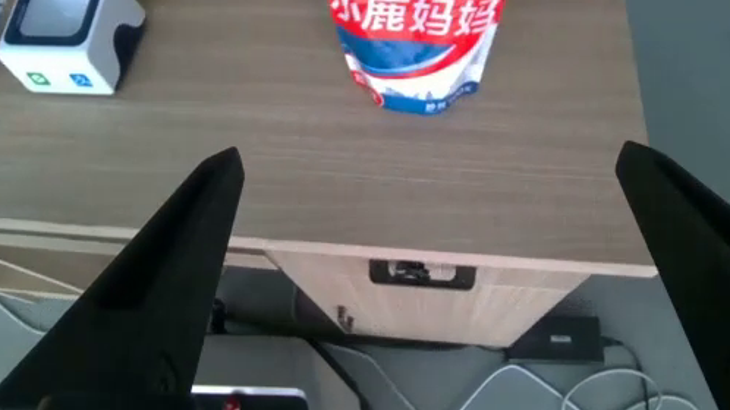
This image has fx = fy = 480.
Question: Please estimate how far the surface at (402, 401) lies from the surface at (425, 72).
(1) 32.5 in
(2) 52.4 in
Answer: (1) 32.5 in

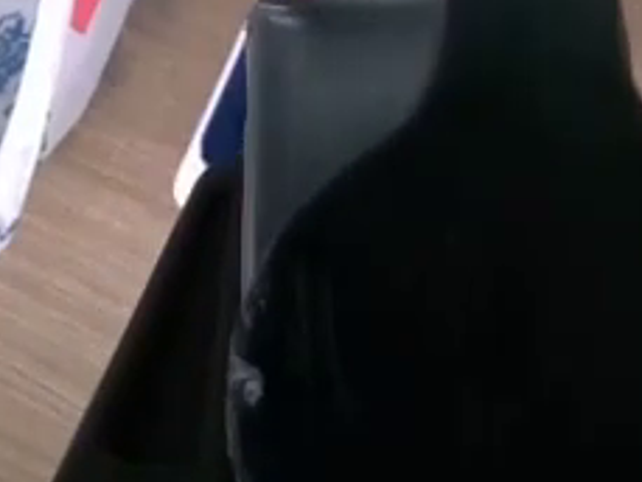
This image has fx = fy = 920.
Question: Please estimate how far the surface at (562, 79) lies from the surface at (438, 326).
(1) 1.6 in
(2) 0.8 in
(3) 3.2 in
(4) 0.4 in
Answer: (2) 0.8 in

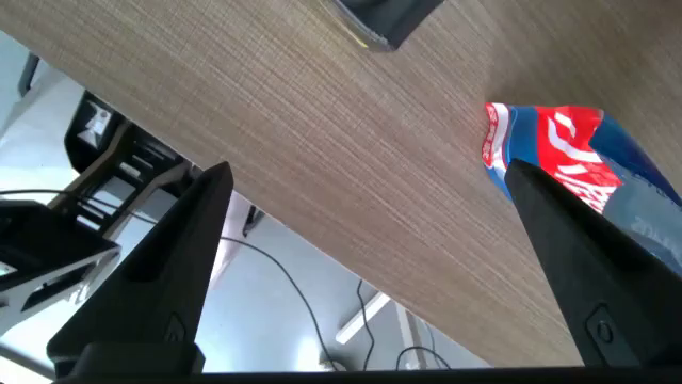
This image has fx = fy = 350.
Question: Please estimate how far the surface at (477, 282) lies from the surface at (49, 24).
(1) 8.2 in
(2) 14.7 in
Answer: (2) 14.7 in

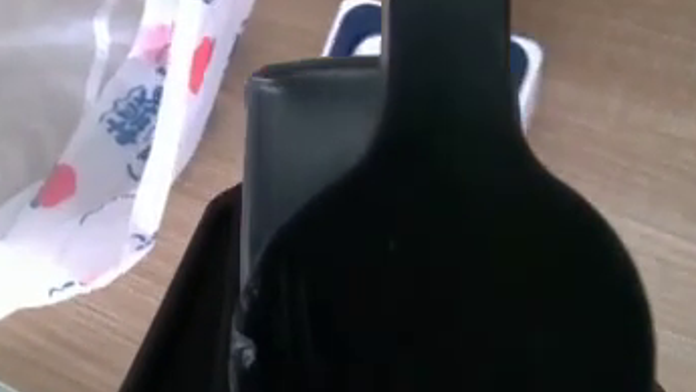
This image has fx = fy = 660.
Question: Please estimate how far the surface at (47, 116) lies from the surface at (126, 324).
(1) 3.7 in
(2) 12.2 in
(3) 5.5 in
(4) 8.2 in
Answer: (3) 5.5 in

